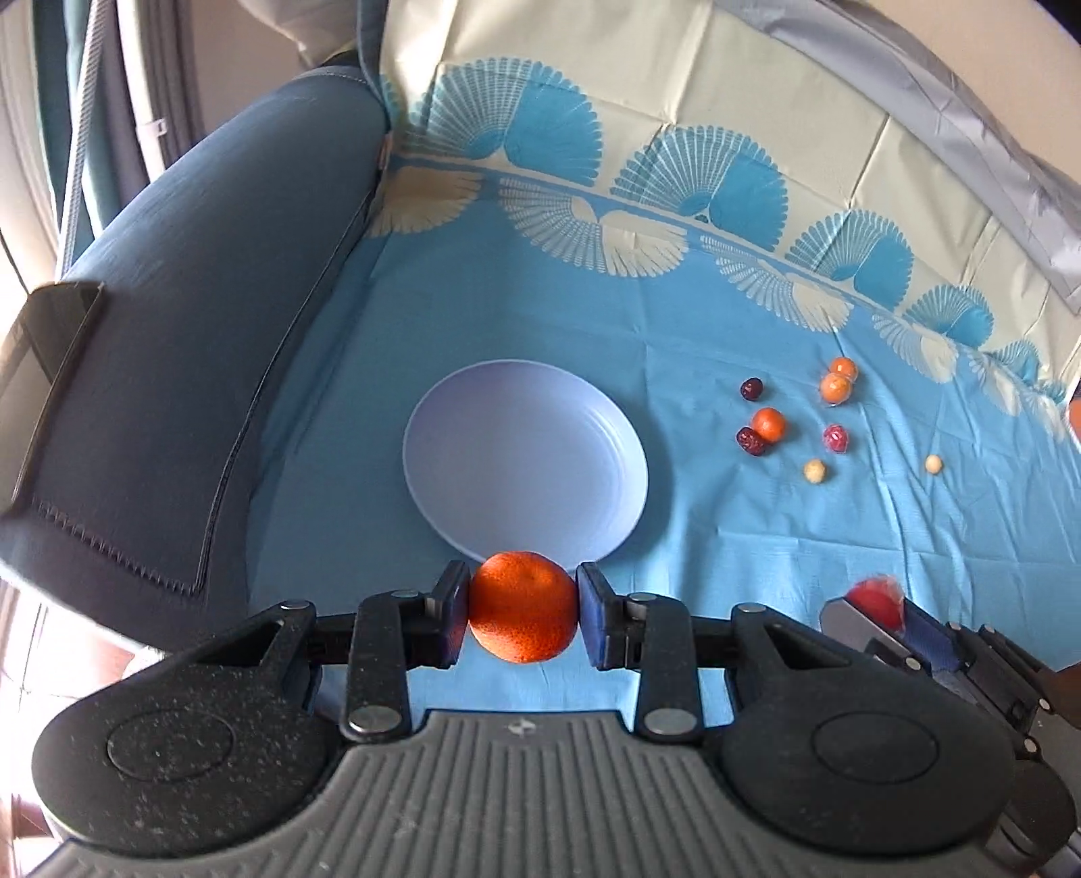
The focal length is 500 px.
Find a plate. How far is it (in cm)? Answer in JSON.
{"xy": [519, 455], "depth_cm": 40.1}
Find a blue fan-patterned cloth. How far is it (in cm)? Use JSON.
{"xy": [655, 285], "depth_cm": 56.6}
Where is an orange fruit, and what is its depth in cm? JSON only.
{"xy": [523, 598], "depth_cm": 12.9}
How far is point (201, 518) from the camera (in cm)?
26.5
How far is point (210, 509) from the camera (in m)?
0.277
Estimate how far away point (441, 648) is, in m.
0.099
